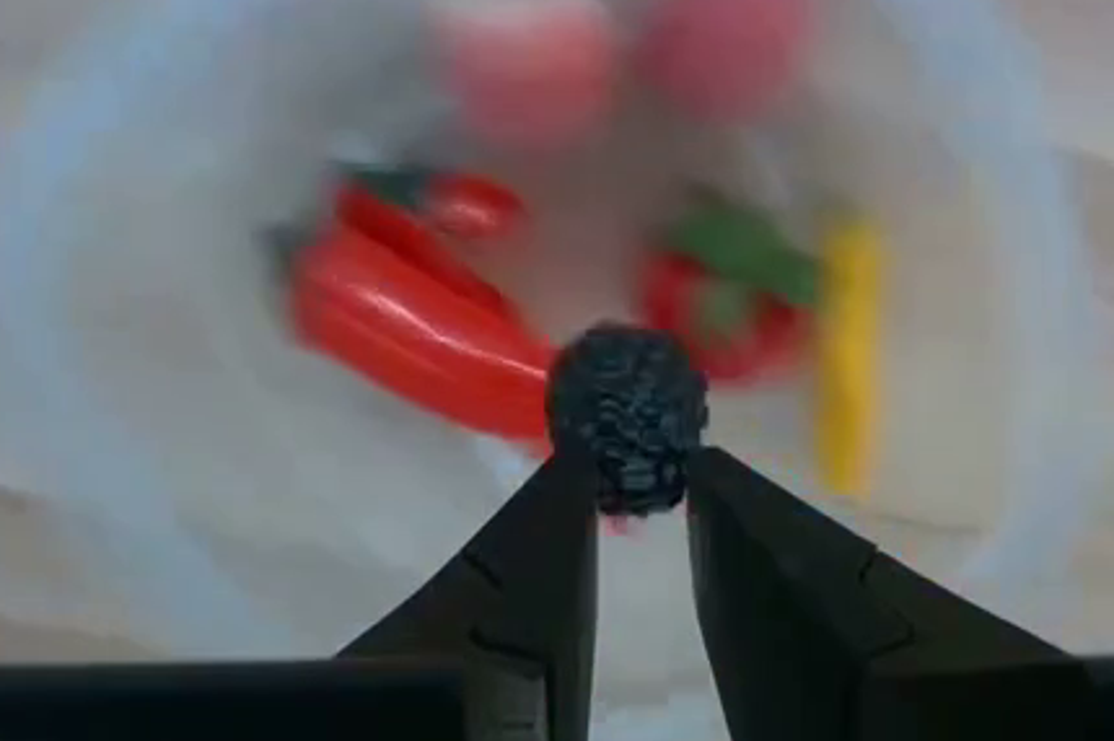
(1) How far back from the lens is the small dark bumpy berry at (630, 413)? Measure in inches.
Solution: Its depth is about 4.4 in.
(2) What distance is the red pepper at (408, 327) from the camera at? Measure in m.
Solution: About 0.154 m.
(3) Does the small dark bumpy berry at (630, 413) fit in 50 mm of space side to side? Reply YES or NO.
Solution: YES.
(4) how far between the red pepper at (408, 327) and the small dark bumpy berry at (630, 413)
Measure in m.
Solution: Around 0.058 m.
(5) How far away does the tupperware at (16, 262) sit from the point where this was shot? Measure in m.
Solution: Somewhere near 0.180 m.
